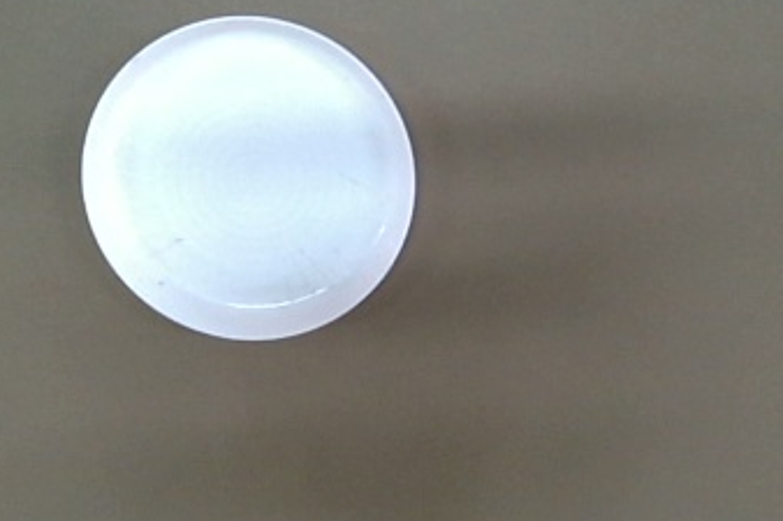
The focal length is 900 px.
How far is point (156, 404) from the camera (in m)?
0.55
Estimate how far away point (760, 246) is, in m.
0.54
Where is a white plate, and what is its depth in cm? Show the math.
Location: (246, 170)
Edge pixels: (82, 178), (413, 178)
Size in pixels = 413 - 82 = 331 px
Actual size ≈ 18.4 cm
Distance from the camera = focal length × actual size / size in pixels = 900 × 18.4 / 331 = 50.0 cm
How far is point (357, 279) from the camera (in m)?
0.52
